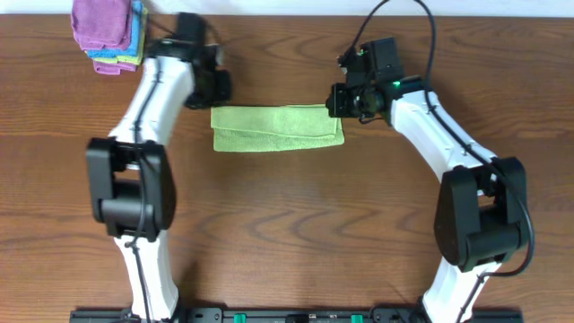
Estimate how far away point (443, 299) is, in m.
0.623
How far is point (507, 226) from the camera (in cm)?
49.3
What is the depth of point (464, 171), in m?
0.481
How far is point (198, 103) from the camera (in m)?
0.816
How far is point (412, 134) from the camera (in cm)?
60.7
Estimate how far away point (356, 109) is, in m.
0.782
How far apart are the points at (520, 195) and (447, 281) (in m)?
0.181
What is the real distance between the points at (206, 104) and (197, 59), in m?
0.171
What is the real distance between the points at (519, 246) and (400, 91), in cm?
27.1
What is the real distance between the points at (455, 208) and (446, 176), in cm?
3.9
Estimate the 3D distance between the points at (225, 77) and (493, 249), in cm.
55.9
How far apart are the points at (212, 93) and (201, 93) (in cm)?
3.0
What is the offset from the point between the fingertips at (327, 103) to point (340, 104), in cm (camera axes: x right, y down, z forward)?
1.4, 1.6, -10.4
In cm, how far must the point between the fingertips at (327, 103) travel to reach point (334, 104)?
10.6
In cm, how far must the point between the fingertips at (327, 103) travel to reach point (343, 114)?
10.7
